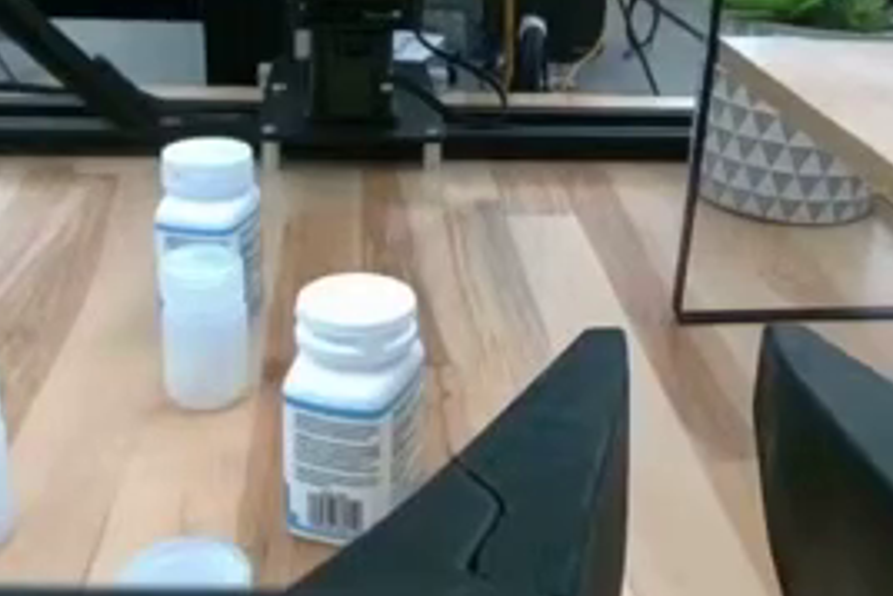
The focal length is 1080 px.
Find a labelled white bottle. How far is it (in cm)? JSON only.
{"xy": [354, 384], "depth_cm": 35.0}
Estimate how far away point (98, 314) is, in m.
0.532
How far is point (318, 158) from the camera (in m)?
0.760
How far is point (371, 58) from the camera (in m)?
0.739
